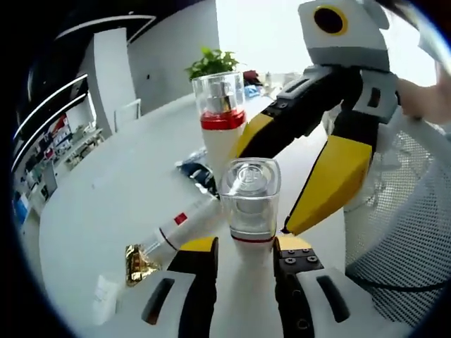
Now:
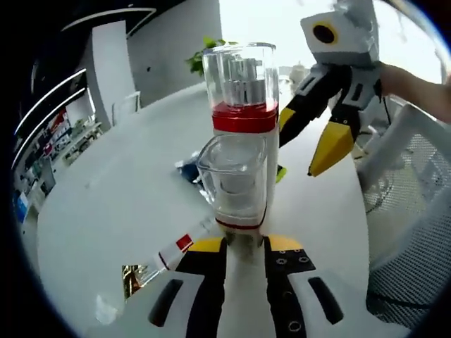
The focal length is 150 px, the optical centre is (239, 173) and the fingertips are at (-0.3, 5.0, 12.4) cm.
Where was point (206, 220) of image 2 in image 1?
[198, 202]
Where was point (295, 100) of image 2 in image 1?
[276, 104]
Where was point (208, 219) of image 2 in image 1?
[200, 202]
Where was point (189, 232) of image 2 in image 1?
[184, 211]
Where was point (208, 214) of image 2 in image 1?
[200, 199]
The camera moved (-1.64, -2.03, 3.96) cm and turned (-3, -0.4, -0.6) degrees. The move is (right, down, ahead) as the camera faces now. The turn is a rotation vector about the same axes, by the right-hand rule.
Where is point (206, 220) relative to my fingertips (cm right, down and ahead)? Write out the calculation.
Same point in image 1: (198, 202)
Lens distortion: small
With the camera's turn undone = (198, 202) rotated by (3, 0.4, 0.6) degrees = (199, 193)
Parallax in y = 193 - 220 = -27 px
Pixels from centre = 193 - 173 = 20 px
Depth = (focal length * move down - pixels from centre * move ahead) / parallax = (150 * (-2.03) - 20 * 3.96) / (-27) = (-304.5 - 79.2) / (-27) = -383.7 / (-27) = 14.2 cm
Right of the camera ≈ -3.4 cm
Down from the camera ≈ 4.7 cm
Offset = (right, down, depth) - fingertips = (-3.4, 4.7, 14.2) - (-0.3, 5.0, 12.4) = (-3.1, -0.3, 1.8) cm
If I closed now, would that point be between the fingertips? no
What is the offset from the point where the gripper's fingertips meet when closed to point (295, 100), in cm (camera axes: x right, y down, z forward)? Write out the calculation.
Same point in image 1: (276, 104)
Lens distortion: too large to triangulate
Depth by eye ≈ 13.9 cm
Right of the camera ≈ 6.0 cm
Down from the camera ≈ -7.8 cm
Offset = (right, down, depth) - fingertips = (6.0, -7.8, 13.9) - (-0.3, 5.0, 12.4) = (6.3, -12.8, 1.5) cm
If I closed now, would that point be between the fingertips? no
